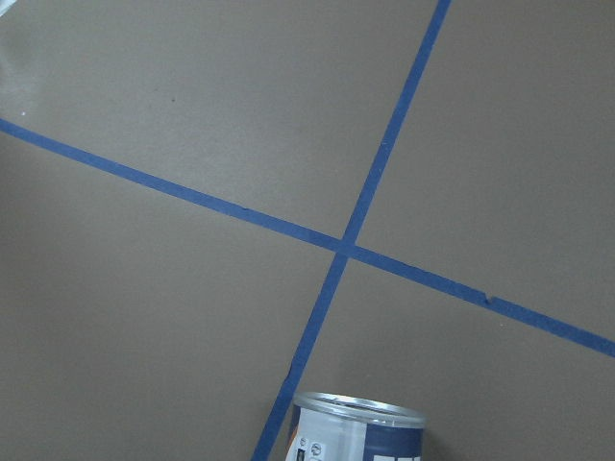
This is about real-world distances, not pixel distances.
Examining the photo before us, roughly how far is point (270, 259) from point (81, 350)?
0.509ft

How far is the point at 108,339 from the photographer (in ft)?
1.081

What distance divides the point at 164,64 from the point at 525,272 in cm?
33.9

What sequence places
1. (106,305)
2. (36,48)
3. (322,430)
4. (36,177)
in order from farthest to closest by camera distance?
(36,48)
(36,177)
(106,305)
(322,430)

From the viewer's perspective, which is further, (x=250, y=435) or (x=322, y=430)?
(x=250, y=435)

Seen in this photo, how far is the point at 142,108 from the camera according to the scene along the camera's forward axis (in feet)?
1.261

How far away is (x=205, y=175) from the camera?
1.174 ft

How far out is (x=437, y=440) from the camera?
28.3 centimetres

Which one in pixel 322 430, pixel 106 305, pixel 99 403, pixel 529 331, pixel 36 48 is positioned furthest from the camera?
pixel 36 48

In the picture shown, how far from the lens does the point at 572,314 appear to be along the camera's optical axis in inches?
11.58

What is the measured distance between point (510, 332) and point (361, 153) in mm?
166

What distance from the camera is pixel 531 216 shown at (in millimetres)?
315

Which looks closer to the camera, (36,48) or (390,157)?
(390,157)

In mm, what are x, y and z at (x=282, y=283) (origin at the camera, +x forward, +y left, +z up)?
(325, 18, -38)

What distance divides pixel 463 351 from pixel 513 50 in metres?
0.240

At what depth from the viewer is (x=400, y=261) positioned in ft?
1.045

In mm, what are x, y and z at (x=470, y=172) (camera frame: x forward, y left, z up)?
(330, -121, 44)

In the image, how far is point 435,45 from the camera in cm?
36.5

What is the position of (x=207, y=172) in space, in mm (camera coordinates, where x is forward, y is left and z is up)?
(359, 81, 48)

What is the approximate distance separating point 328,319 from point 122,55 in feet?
0.989

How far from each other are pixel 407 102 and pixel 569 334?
0.666 feet

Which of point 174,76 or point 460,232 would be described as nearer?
point 460,232

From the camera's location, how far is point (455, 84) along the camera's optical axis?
0.353m
